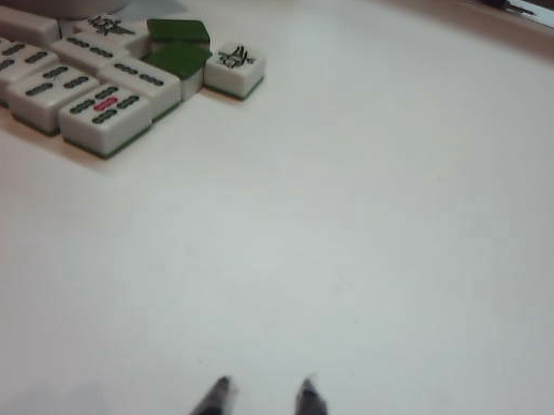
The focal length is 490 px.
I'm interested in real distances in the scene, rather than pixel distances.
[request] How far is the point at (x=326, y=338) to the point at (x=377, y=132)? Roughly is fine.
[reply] approx. 186 mm
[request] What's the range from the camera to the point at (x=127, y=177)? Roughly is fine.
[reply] approx. 287 mm
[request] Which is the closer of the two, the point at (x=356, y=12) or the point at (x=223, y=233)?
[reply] the point at (x=223, y=233)
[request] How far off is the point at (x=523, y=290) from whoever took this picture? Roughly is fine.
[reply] approx. 265 mm
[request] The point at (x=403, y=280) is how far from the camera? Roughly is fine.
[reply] approx. 258 mm
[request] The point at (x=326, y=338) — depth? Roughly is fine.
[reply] approx. 226 mm
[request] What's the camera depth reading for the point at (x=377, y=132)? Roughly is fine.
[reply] approx. 360 mm
